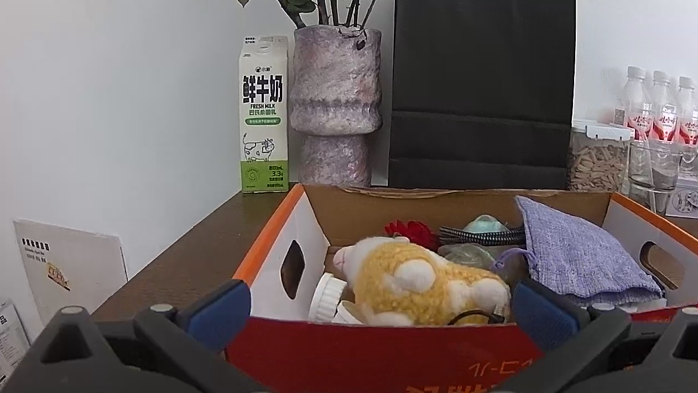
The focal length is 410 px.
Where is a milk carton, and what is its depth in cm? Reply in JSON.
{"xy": [264, 56], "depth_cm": 57.1}
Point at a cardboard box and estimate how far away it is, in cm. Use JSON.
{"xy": [295, 356], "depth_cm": 17.7}
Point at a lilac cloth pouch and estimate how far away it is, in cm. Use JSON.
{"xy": [572, 256], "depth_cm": 26.5}
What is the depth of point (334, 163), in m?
0.587
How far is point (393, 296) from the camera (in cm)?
23.7
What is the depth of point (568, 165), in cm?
57.3
